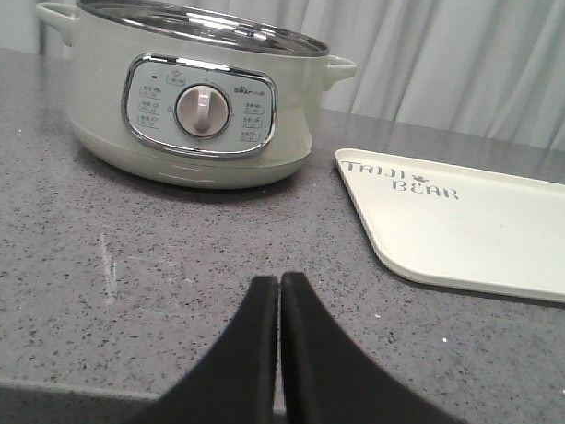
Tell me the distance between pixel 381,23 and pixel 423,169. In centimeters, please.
Estimated: 30.9 cm.

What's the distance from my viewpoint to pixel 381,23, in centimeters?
Close to 75.5 cm.

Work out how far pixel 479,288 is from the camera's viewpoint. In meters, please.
Around 0.350 m.

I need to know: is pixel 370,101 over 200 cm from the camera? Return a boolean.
False

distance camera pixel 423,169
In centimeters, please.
59.0 cm.

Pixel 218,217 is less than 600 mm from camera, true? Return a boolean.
True

